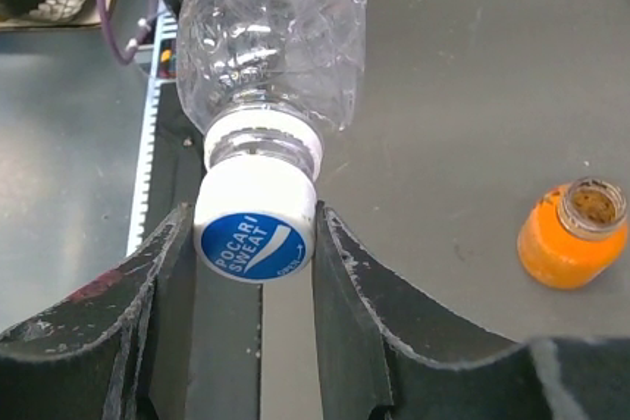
The off-center distance of the squat orange bottle @ (569, 234) from the gripper centerline is 205mm to the right.
Along the gripper's pointing direction, the squat orange bottle @ (569, 234) lies ahead of the fingertips by 120mm.
The distance between the lens and the white cap @ (256, 234) is 129mm.
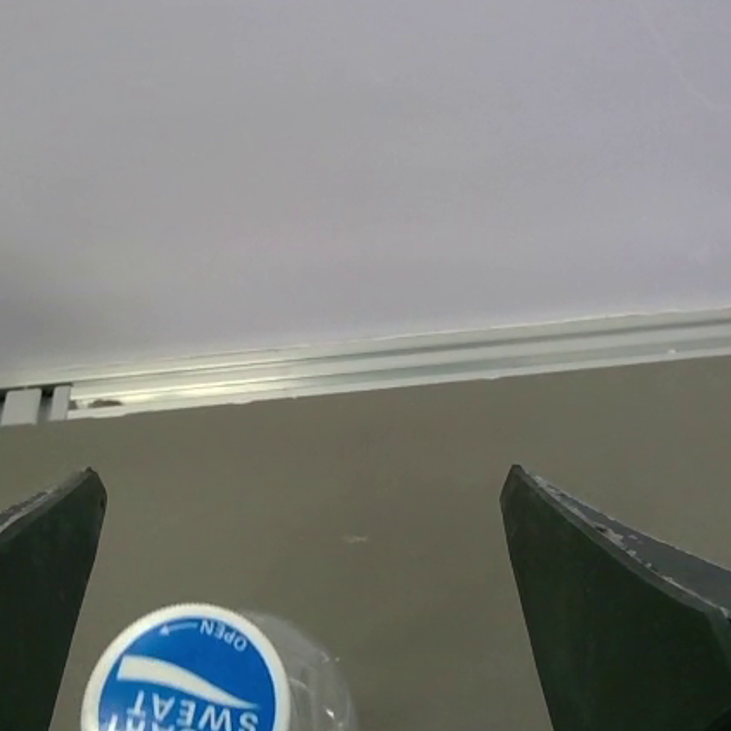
The off-center distance of the blue-and-white cap from the gripper centerline is 14mm to the left.
The distance between the lens and the blue-and-white cap is 91mm.
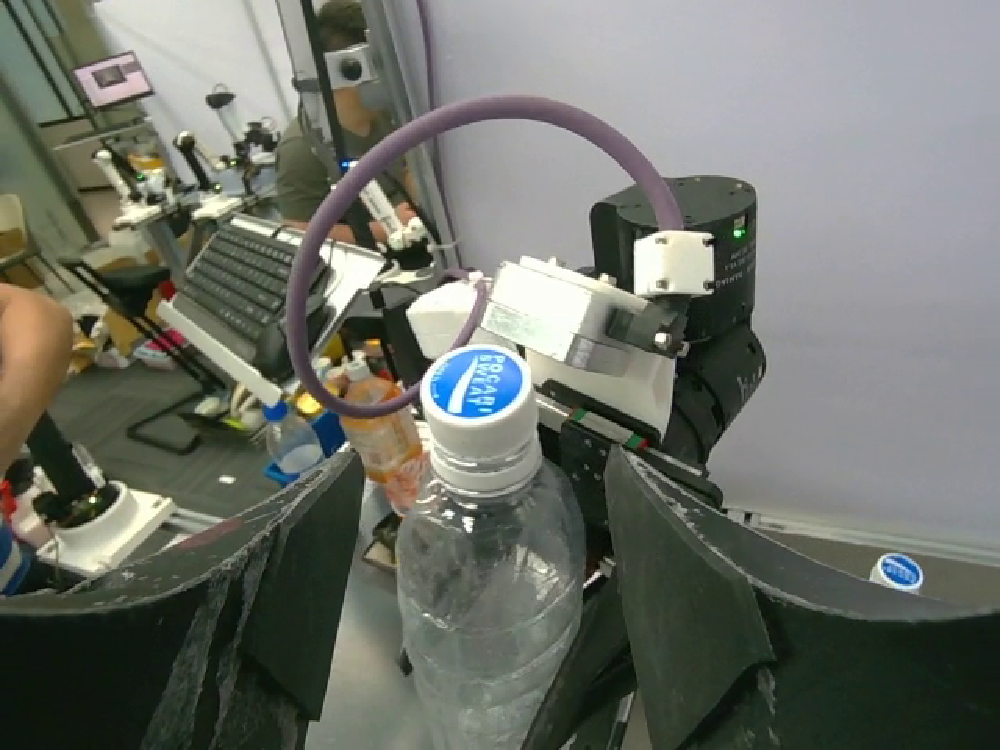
The off-center distance of the white cap @ (480, 403) from the gripper centerline is 1mm to the left.
The distance between the lens and the white cap @ (480, 403) is 153mm.
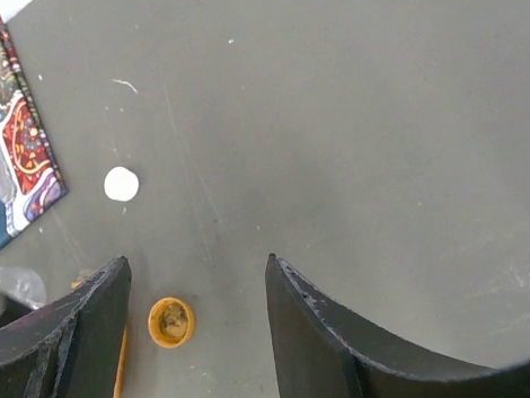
The off-center distance of the white cap @ (120, 184) from the gripper centerline is 80mm to the left.
The distance between the lens and the white cap @ (120, 184) is 422mm.
